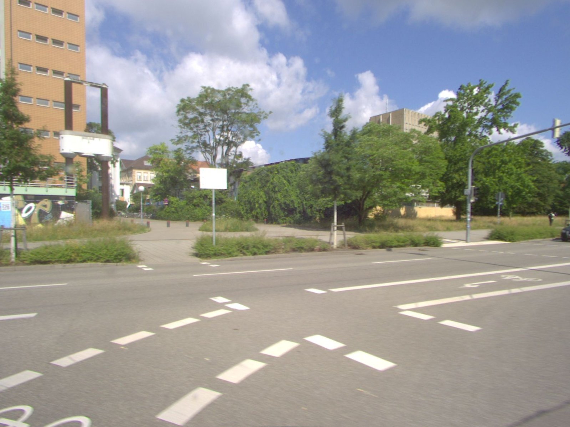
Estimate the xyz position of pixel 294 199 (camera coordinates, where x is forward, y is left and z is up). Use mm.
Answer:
(33246, -950, 1282)

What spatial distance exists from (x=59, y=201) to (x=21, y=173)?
35.1ft

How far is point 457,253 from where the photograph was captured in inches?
611

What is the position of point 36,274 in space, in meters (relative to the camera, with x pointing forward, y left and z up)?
(9.60, 6.83, -1.62)

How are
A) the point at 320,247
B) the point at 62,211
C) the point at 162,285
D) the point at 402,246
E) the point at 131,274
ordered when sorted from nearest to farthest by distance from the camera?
the point at 162,285
the point at 131,274
the point at 320,247
the point at 402,246
the point at 62,211

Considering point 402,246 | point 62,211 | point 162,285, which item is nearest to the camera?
point 162,285

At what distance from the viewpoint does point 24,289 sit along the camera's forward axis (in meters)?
7.64

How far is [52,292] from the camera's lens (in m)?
7.23

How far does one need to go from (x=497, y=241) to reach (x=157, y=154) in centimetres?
4331

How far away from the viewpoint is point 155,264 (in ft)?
38.7

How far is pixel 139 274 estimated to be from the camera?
966cm

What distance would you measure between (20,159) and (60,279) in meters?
4.57

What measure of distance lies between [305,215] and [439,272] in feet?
82.3

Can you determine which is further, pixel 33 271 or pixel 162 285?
pixel 33 271

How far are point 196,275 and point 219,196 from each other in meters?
36.7

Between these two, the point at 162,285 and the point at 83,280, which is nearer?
the point at 162,285

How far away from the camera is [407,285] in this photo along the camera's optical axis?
791 centimetres

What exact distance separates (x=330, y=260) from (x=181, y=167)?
4006cm

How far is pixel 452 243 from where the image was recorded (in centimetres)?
1968

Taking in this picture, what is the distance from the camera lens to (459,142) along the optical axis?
1417 inches

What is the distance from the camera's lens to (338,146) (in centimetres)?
1591

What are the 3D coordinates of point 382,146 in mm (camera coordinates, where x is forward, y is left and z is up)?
(23994, -6651, 4386)

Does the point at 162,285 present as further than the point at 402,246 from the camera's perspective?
No
